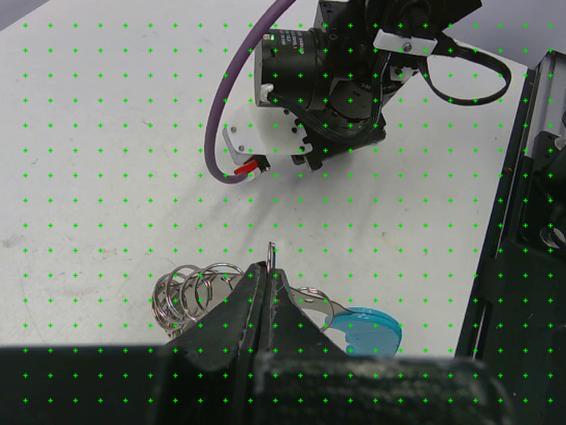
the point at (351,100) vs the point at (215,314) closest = The point at (215,314).
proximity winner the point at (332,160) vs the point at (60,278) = The point at (60,278).
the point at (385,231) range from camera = 45 centimetres.
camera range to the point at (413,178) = 50 centimetres.
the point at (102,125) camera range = 50 centimetres.
